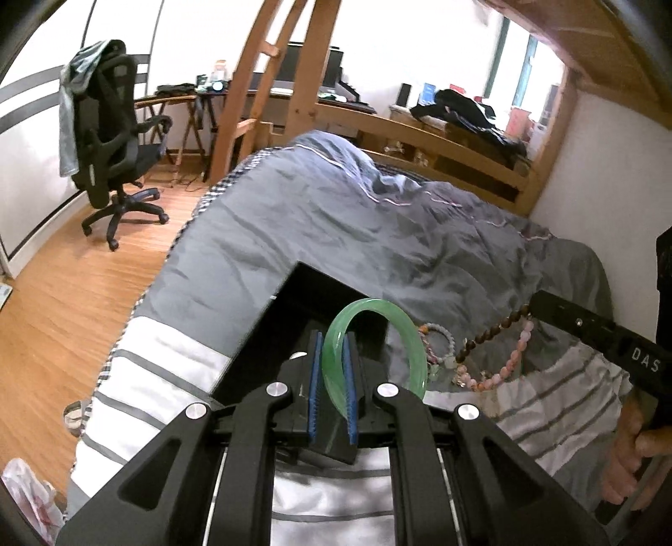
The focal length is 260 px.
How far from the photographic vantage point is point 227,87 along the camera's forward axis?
49.01 inches

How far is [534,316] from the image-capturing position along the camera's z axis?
0.434ft

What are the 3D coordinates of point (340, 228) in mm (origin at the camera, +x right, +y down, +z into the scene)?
(11, -90, 447)

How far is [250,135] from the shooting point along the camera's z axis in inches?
31.38

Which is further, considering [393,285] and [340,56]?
[340,56]

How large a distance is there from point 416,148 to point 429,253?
1.04m

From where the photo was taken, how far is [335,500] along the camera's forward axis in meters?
0.17

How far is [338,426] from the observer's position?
0.735 ft

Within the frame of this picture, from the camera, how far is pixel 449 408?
0.883ft

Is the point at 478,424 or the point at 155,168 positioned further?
the point at 155,168

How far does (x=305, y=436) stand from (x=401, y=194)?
27.49 inches

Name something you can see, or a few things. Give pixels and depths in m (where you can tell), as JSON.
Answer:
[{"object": "wooden ladder", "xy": [260, 88], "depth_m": 0.681}, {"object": "brown bead strand", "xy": [492, 333]}, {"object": "green bangle", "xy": [403, 327]}, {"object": "office chair", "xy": [113, 138]}, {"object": "open black box", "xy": [276, 327], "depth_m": 0.286}, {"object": "white wall", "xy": [608, 167]}]

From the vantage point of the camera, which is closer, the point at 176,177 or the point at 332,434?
the point at 332,434

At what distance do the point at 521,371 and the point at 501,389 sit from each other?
0.07m

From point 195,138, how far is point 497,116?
2.29 metres

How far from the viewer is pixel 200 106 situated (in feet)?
4.11

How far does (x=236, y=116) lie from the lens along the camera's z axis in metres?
0.54

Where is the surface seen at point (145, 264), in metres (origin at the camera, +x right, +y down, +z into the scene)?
(-0.905, -0.074, 1.011)
